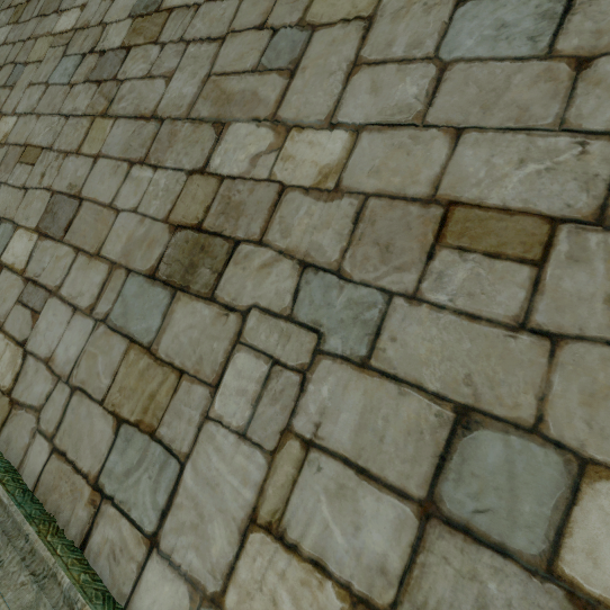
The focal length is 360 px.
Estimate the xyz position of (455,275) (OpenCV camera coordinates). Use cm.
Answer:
(57, -12, 138)

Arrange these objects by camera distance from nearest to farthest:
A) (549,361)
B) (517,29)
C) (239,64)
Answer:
(549,361), (517,29), (239,64)

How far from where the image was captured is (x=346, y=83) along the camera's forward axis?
1.86 m

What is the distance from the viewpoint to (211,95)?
230 centimetres

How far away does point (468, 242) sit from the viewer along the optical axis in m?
1.39

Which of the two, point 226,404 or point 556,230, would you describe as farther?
point 226,404

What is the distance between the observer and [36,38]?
13.1ft

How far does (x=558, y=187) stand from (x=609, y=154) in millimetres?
184

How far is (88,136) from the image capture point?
9.30ft

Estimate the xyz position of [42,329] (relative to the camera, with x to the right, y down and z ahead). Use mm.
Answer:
(-1787, 160, 2390)

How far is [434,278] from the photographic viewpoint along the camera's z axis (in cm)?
141

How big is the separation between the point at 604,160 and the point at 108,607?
8.62ft

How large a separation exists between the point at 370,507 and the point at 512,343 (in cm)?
75

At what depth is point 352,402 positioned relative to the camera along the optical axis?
56.0 inches

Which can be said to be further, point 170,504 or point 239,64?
point 239,64

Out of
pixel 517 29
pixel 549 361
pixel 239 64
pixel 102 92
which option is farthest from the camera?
pixel 102 92

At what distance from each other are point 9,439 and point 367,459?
2.27 meters

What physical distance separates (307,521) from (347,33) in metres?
2.39

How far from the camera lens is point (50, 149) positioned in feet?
10.1

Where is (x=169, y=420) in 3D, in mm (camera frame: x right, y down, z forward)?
(-664, 557, 1764)

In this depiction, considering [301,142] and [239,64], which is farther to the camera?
[239,64]

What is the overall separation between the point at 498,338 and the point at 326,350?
2.06 ft

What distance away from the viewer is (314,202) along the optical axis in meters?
1.74
